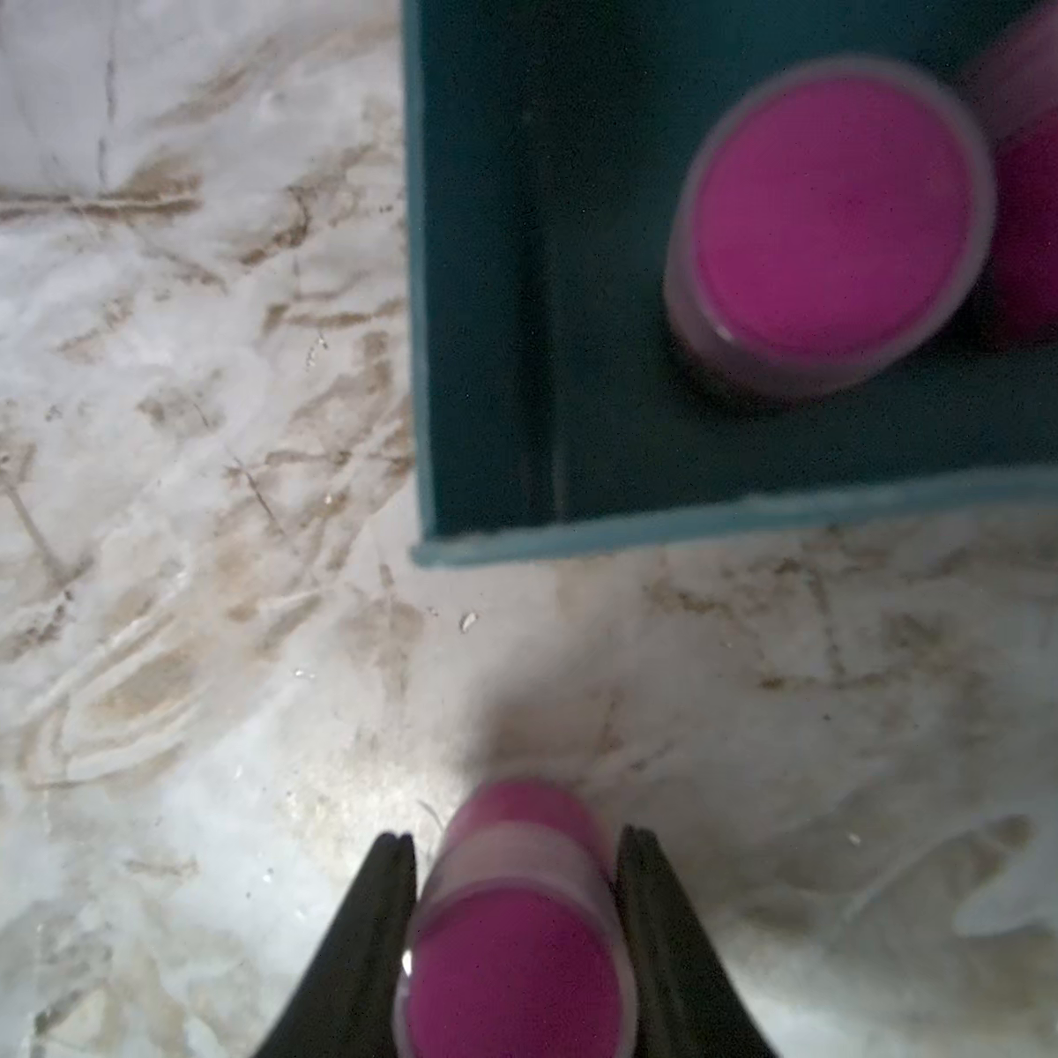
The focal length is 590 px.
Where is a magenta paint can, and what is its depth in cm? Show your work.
Pixel: (830, 236)
Edges: (682, 195), (979, 269)
Apparent size = sqrt((979 - 682)**2 + (269 - 195)**2) = 306 px
Real size ~ 3.3 cm
Depth = focal length * real size / apparent size = 590 * 3.3 / 306 = 6.4 cm
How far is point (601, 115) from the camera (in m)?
0.108
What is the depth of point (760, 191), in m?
0.068
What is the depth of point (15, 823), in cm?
13.6
